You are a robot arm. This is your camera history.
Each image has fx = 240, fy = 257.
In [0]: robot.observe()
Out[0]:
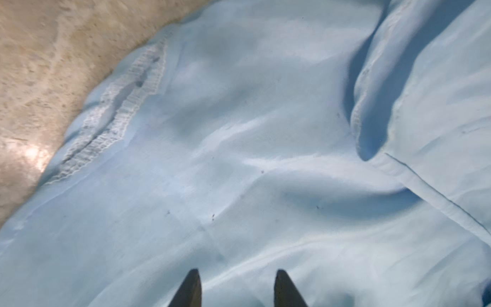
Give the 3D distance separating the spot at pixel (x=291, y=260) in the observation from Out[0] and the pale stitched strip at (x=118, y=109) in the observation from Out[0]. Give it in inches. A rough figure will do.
6
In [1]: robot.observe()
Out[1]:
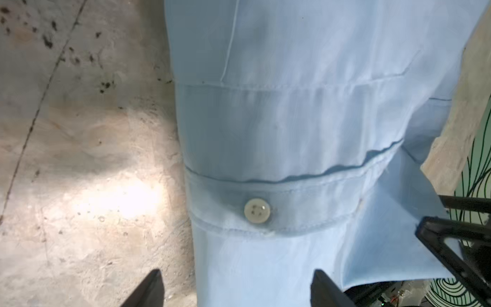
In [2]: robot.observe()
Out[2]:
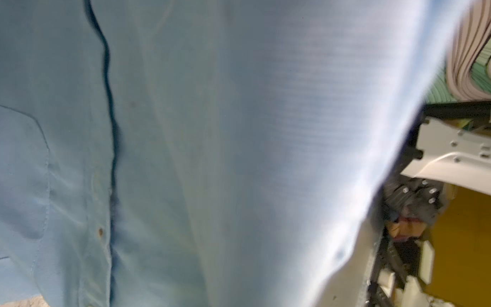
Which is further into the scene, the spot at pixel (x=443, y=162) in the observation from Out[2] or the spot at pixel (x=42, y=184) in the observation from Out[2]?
spot at pixel (x=443, y=162) in the observation from Out[2]
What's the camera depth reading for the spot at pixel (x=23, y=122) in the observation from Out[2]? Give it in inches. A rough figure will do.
6
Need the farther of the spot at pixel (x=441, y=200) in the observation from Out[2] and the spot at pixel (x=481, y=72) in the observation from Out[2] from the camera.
spot at pixel (x=441, y=200) in the observation from Out[2]
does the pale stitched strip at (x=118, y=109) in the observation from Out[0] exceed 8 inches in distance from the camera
no
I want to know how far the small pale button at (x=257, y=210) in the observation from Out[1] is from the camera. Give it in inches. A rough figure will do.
5
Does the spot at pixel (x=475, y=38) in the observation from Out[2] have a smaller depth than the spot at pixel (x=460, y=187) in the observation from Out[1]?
yes
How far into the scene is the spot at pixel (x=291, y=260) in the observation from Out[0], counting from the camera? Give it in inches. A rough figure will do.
7
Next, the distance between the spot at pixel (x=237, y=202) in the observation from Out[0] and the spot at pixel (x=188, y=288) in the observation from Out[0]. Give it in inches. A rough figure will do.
3
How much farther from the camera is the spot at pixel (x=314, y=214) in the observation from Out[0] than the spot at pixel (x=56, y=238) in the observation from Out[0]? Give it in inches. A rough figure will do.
2
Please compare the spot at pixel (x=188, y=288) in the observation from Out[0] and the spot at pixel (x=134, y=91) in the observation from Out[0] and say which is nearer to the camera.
spot at pixel (x=188, y=288) in the observation from Out[0]
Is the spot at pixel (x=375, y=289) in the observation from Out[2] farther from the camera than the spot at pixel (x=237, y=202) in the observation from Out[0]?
yes
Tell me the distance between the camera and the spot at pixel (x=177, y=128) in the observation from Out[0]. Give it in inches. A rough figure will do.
5
